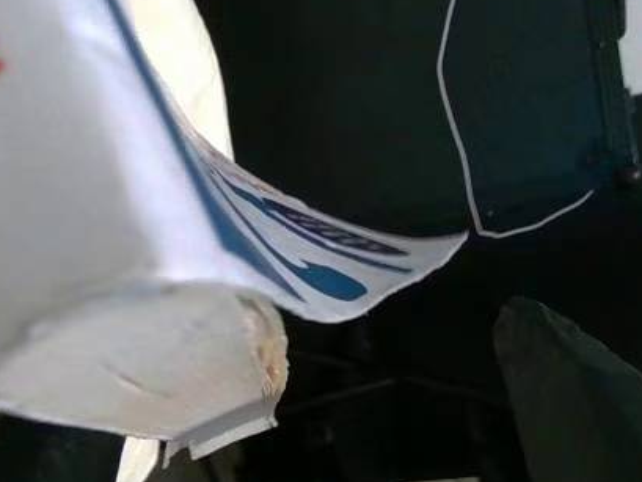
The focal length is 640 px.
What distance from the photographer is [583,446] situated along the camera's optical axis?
0.245 ft

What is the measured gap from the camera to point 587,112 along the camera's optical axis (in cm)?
75.4

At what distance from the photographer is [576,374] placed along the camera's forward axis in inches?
3.14

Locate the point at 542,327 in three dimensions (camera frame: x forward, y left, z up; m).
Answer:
(0.092, -0.031, -0.012)

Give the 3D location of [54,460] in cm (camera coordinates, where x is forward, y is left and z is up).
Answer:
(6.8, 3.0, -2.4)

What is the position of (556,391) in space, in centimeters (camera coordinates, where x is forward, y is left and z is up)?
(8.3, -2.9, -1.9)

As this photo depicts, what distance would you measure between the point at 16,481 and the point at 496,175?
767 millimetres

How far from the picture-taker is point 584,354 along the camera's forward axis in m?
0.084

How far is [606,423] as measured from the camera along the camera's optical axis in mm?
74

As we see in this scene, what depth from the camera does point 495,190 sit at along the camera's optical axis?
792 millimetres

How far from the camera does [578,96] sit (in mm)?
751

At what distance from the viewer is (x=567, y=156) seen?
30.30 inches

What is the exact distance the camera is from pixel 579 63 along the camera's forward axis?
2.438 feet
